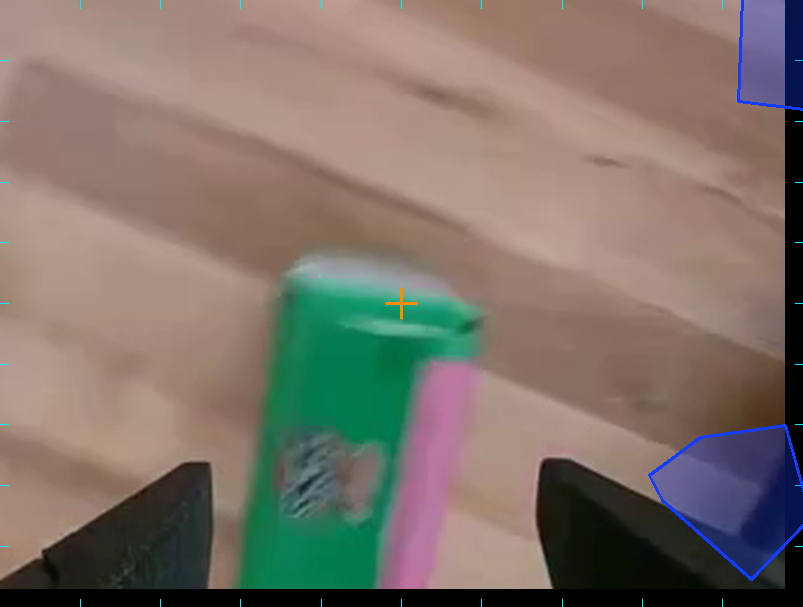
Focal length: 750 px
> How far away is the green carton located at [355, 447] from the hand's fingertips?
approximately 3.7 cm
